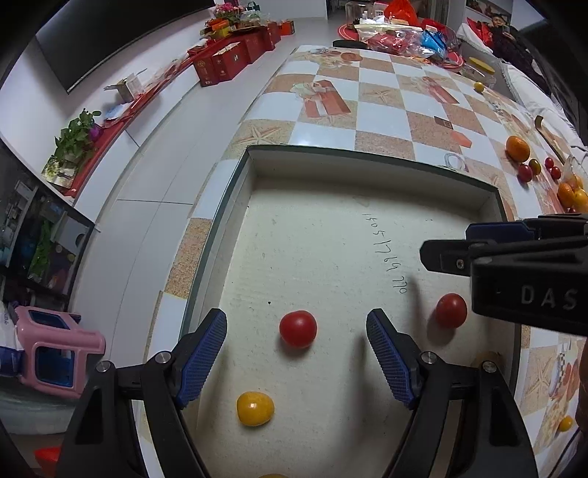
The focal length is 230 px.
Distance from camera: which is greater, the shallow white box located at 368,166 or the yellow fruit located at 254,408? The shallow white box.
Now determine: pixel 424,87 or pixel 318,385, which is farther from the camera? Pixel 424,87.
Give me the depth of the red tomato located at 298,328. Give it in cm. Around 11.9 cm.
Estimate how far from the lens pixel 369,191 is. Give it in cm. Around 16.9 cm.
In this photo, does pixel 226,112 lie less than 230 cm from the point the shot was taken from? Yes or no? Yes.
